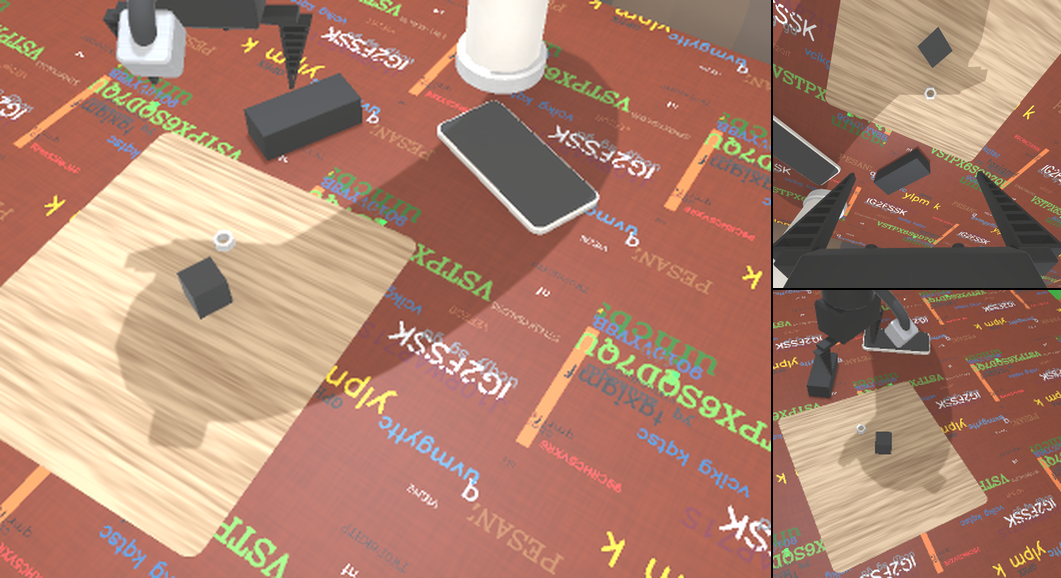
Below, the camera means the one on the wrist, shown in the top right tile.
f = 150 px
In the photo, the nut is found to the right of the gripper.
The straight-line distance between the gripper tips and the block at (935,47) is 5.8 in.
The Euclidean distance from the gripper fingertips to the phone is 10.6 in.
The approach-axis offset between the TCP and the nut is 5.6 in.
